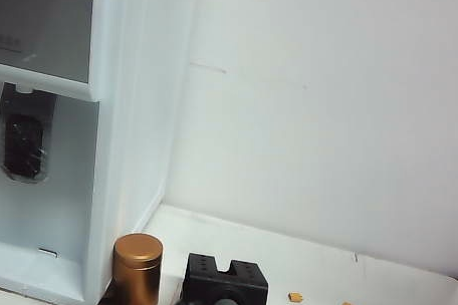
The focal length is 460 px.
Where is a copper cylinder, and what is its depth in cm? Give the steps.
Location: (137, 250)
Endpoints: (113, 272), (158, 275)
Size in the image = sqrt((158 - 113)^2 + (275 - 272)^2) = 45 px
Real size: about 4.2 cm
Depth = focal length * real size / size in the image = 460 * 4.2 / 45 = 42.9 cm
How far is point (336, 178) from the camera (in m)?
0.580
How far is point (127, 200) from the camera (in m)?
0.436
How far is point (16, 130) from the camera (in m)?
0.360
